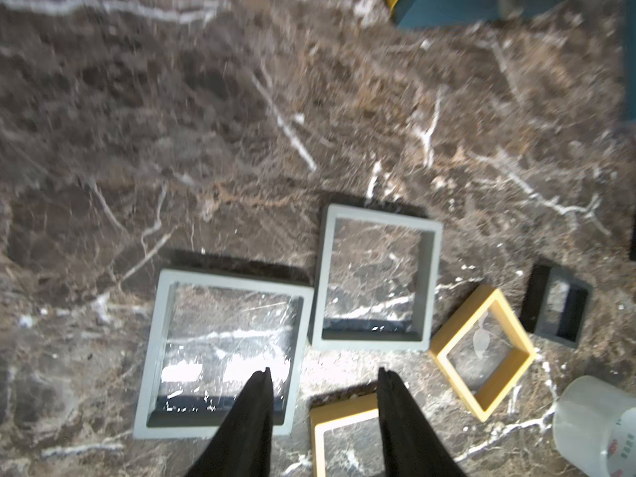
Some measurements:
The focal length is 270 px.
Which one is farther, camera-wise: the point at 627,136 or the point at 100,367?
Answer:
the point at 627,136
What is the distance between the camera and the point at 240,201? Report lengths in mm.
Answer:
214 millimeters
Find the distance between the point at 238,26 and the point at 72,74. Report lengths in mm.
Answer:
117 millimeters
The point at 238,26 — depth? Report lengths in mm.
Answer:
206 millimeters
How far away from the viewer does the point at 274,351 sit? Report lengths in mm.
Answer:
226 millimeters
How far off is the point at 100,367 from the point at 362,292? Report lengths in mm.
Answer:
202 millimeters
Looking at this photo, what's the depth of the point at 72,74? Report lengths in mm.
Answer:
185 millimeters
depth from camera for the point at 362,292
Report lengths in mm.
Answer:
242 millimeters
